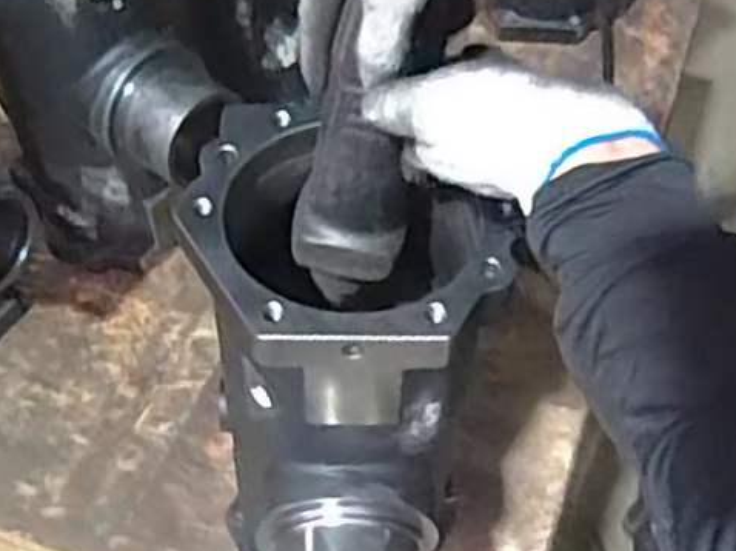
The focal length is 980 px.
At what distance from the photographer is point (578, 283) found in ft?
1.228

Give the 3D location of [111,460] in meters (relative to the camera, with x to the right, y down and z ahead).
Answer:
(-0.241, 0.175, 0.905)

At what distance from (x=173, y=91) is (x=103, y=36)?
2.88 inches

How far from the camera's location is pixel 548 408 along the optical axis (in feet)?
3.120

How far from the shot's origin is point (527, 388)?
0.972m

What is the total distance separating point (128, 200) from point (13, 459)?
0.904 feet

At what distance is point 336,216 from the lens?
0.571 meters

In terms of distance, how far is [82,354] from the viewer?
38.57 inches

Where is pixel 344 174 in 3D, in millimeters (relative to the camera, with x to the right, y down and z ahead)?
(-13, -54, 545)

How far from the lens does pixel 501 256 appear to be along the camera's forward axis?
0.537 m

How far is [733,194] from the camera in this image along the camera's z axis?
1819 millimetres

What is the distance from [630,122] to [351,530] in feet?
1.041

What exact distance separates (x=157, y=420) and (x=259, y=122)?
0.426 metres

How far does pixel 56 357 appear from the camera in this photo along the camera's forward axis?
979 mm

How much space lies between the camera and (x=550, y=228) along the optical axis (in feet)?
1.273

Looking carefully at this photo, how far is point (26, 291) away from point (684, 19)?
890 millimetres

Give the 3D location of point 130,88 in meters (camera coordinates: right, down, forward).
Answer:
(-0.206, -0.159, 0.867)

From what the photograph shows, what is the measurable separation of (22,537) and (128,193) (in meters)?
0.346
